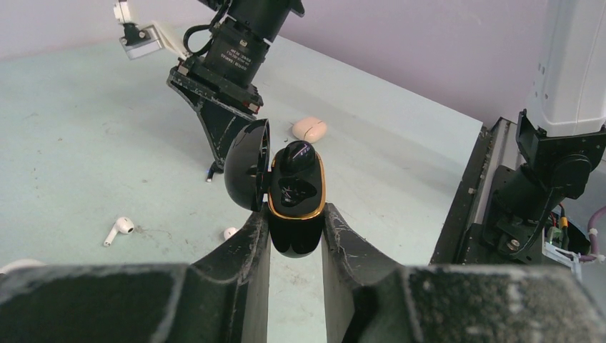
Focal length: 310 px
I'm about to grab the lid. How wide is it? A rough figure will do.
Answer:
16 mm
